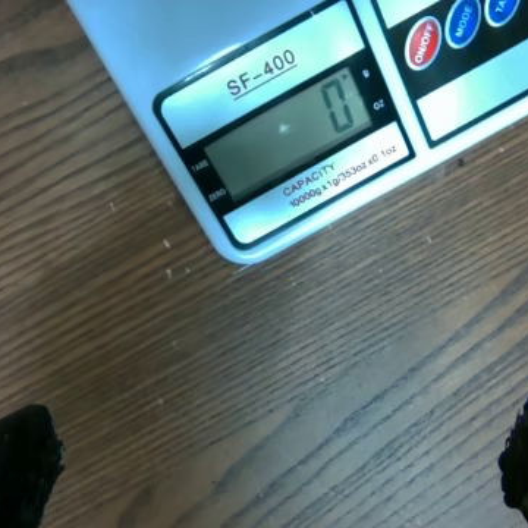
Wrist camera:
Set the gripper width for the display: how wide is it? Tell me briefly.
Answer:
About 2.0 centimetres.
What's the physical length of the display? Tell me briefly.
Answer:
Around 5.1 centimetres, longest side.
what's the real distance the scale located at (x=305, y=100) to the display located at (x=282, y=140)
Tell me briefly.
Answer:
It's about 1.4 centimetres.
